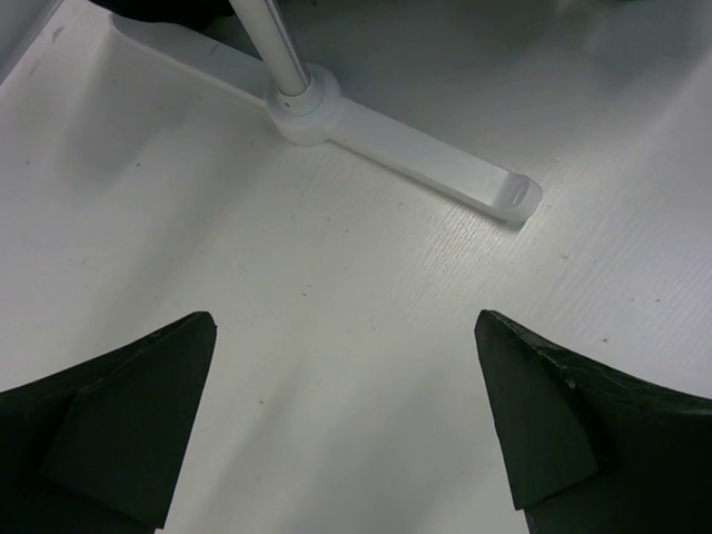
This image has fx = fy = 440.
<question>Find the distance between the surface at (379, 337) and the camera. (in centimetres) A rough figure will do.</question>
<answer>The surface at (379, 337) has a depth from the camera of 32 centimeters.</answer>
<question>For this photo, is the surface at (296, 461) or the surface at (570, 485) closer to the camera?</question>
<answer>Between the surface at (570, 485) and the surface at (296, 461), the nearer to the camera turns out to be the surface at (570, 485).</answer>
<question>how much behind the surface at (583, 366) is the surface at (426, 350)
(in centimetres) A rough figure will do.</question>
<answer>The difference in camera distance, the surface at (426, 350) minus the surface at (583, 366), is 22 centimeters.</answer>
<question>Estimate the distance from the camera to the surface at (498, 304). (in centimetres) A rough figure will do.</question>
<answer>From the look of it, the surface at (498, 304) is 31 centimeters from the camera.</answer>
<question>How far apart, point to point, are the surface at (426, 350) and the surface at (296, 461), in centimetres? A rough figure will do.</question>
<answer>The Euclidean distance from the surface at (426, 350) to the surface at (296, 461) measures 13 centimeters.</answer>
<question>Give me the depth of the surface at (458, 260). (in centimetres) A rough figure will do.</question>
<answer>The depth of the surface at (458, 260) is 32 centimeters.</answer>
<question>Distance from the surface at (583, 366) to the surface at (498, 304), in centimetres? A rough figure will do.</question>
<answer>The surface at (583, 366) lies at a distance from the surface at (498, 304) of about 22 centimeters.</answer>
